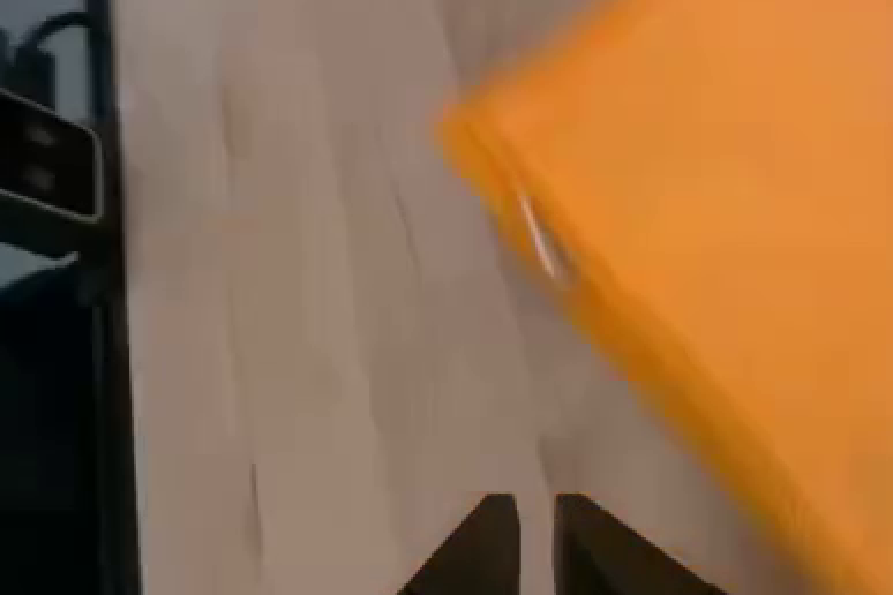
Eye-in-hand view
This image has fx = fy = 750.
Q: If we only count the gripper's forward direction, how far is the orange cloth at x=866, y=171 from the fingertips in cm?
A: It's 5.8 cm.
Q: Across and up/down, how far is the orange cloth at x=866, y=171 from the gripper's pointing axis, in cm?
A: Go 6.6 cm right and 4.5 cm up.
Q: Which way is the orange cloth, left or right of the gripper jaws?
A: Should be right.
